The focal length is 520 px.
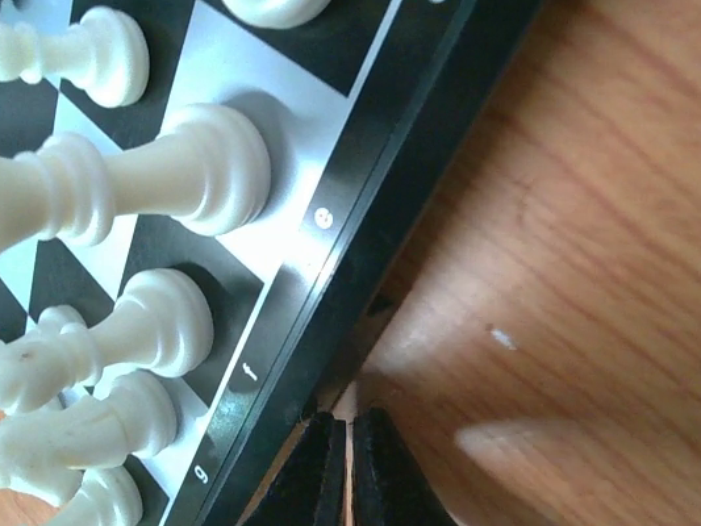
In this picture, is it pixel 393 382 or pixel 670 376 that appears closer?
pixel 670 376

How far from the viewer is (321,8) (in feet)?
0.230

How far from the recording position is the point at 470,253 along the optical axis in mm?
78

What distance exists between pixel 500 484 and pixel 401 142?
5.7 centimetres

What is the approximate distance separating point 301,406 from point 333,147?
0.045 m

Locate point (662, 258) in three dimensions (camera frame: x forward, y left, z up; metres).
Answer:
(0.064, -0.039, 0.001)

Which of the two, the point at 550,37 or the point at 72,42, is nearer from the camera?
the point at 550,37

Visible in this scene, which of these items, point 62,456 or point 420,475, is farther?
point 62,456

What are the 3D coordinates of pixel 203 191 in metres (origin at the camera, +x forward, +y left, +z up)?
(0.078, 0.022, 0.011)

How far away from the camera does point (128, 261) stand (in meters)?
0.111

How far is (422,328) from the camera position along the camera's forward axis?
0.281ft

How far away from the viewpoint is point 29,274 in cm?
14.1

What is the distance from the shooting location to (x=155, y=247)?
0.341 ft

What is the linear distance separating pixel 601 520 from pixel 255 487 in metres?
0.062

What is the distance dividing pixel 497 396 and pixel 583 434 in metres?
0.013

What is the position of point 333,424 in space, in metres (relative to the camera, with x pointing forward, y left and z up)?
(0.086, 0.003, -0.027)

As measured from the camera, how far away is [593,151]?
0.215ft

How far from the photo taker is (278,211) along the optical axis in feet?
0.274

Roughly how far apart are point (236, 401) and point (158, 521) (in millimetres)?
53

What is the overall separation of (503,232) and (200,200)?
45 millimetres

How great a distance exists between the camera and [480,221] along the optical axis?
0.076m
